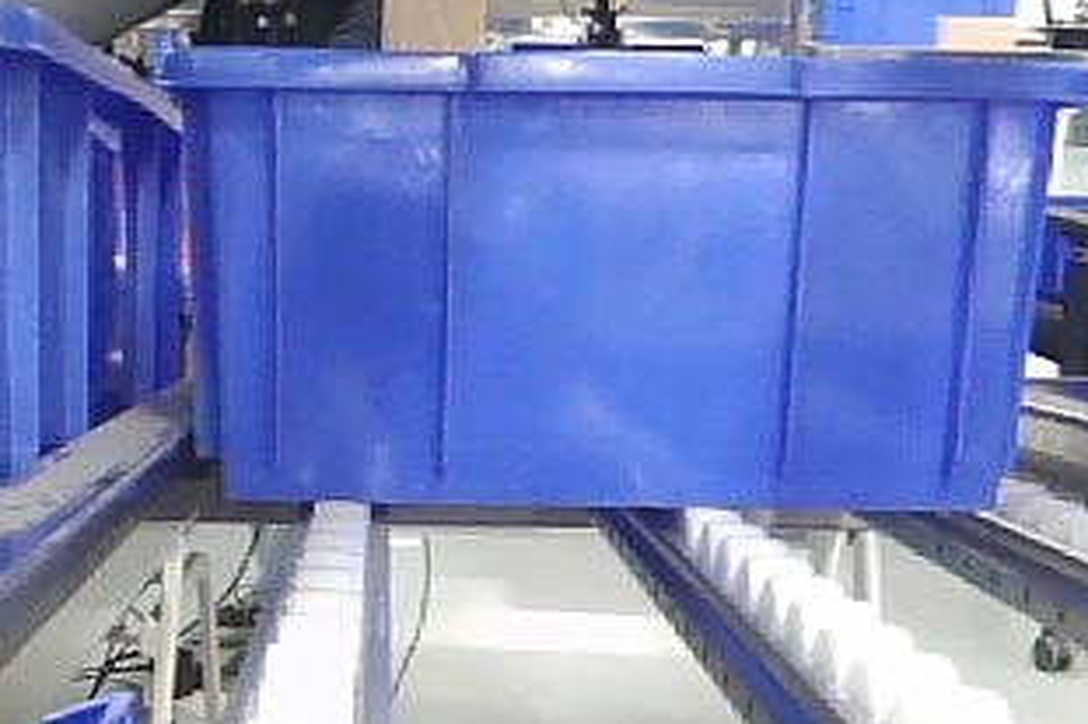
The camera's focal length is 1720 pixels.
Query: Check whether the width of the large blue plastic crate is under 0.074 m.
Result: no
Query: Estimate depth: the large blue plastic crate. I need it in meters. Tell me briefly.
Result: The z-distance from the camera to the large blue plastic crate is 0.669 m.
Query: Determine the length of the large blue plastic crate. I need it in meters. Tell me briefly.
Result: The maximum extent of the large blue plastic crate is roughly 0.330 m.
